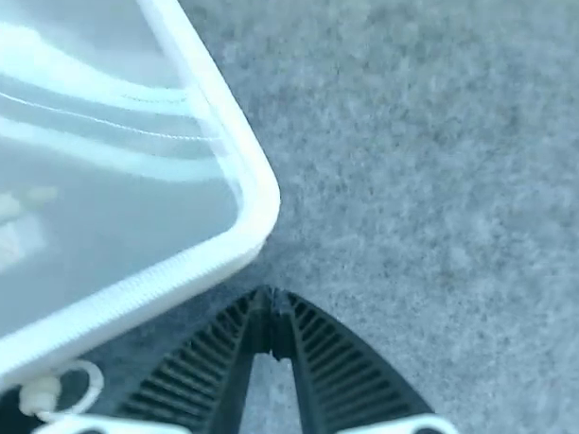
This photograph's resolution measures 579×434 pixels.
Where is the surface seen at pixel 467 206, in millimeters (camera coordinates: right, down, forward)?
(69, -4, 164)

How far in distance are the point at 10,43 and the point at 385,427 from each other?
22.3 centimetres

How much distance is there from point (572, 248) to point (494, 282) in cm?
3.2

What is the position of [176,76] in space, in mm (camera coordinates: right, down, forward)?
(-49, -61, 188)

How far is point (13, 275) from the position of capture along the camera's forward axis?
0.572ft

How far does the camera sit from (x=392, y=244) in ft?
0.54

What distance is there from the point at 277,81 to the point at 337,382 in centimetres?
13.1

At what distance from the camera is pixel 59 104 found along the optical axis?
190 millimetres

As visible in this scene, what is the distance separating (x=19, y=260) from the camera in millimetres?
176

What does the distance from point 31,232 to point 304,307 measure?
125 millimetres

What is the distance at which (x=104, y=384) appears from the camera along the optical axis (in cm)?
16.4

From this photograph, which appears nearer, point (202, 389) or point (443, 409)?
point (202, 389)

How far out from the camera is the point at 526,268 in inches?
6.23

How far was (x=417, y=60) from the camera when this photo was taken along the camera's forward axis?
0.18 m

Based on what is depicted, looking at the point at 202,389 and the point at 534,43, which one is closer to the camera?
the point at 202,389

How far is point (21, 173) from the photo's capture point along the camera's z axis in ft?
0.60

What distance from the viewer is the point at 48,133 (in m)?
0.19

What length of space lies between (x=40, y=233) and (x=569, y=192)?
0.21 m

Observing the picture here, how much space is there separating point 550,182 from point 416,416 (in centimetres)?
12.4

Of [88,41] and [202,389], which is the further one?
[88,41]

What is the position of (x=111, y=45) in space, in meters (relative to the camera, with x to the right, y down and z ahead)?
(-0.079, -0.076, 0.194)
